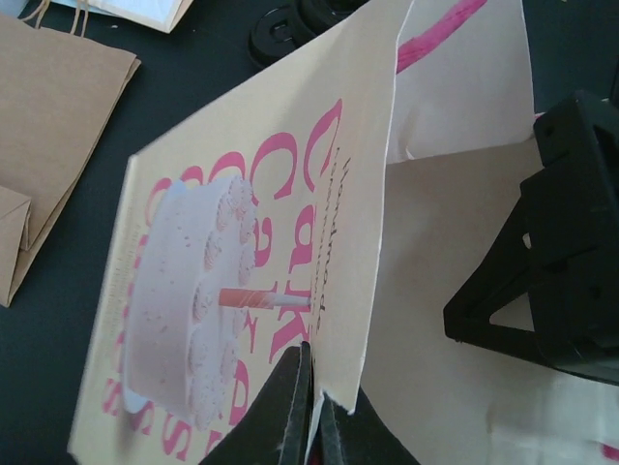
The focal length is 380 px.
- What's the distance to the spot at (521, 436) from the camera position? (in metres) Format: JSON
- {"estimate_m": 0.185}
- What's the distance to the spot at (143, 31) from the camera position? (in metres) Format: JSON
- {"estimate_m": 0.461}
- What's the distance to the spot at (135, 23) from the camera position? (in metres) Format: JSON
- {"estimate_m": 0.467}
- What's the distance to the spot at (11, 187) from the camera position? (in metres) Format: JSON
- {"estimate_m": 0.411}
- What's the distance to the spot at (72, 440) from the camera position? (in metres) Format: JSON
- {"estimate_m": 0.325}
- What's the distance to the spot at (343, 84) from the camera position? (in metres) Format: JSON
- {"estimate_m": 0.129}
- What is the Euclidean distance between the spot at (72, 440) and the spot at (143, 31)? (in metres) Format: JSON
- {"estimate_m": 0.448}
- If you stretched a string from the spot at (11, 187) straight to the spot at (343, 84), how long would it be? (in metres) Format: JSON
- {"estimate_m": 0.442}
